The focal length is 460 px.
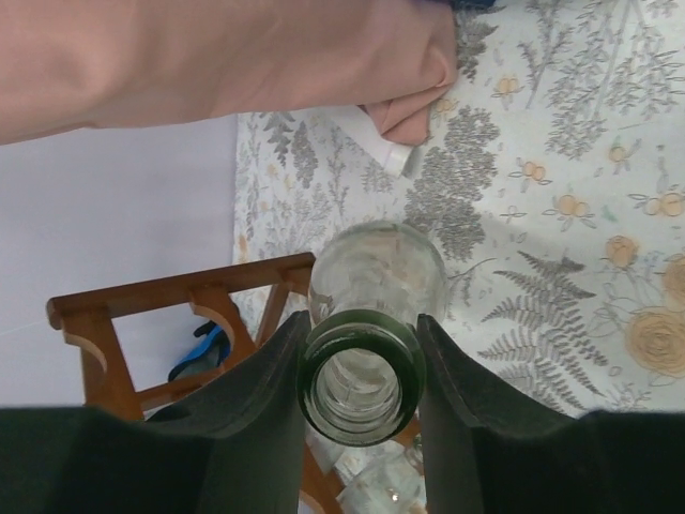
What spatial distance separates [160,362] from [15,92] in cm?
62.9

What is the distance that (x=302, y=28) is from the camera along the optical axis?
0.267 m

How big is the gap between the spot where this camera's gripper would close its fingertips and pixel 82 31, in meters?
0.188

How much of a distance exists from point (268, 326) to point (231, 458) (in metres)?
0.570

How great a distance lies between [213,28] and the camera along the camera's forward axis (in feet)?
0.775

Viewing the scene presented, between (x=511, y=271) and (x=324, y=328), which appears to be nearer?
(x=324, y=328)

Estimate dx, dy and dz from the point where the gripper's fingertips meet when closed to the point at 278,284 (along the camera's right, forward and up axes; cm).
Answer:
(-8.3, 40.7, -1.2)

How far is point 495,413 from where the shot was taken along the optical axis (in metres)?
0.069

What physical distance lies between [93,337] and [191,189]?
0.321 m

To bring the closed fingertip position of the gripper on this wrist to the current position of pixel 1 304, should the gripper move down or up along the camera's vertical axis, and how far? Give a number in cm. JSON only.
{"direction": "down", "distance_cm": 4.0}

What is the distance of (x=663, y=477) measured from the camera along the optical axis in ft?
0.096

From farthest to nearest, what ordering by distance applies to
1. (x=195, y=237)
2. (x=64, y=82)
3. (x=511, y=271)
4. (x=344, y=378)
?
(x=195, y=237) > (x=511, y=271) > (x=64, y=82) > (x=344, y=378)

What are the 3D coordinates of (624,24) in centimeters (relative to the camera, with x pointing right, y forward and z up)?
(15.8, 24.6, 13.0)

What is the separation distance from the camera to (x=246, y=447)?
66mm

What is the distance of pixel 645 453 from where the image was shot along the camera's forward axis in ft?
0.100

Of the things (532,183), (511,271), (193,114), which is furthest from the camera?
(511,271)

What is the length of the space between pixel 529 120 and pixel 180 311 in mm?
621

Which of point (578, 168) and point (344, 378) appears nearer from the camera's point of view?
point (344, 378)

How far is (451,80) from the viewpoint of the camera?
0.336m

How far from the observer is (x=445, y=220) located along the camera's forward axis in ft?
1.238

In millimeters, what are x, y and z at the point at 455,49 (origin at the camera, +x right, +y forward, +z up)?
(82, 329, 150)

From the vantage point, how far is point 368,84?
1.030 ft

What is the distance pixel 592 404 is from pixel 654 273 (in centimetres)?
10.0

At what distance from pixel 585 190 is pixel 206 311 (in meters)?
0.358

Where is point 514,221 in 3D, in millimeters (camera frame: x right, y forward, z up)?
(124, 324, 26)

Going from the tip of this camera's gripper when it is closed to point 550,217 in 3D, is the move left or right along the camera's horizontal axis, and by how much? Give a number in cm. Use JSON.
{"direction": "right", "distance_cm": 13.3}

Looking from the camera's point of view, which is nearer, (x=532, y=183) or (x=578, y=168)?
(x=578, y=168)
